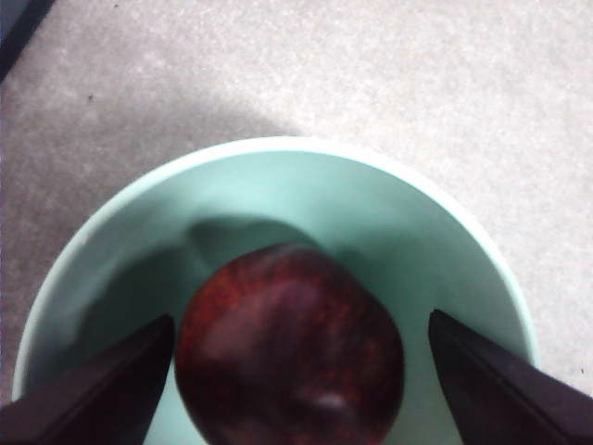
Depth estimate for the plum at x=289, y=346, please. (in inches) 3.8 inches
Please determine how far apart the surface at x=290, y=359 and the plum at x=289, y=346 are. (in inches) 0.1 inches
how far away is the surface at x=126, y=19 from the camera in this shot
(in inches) 6.0 inches
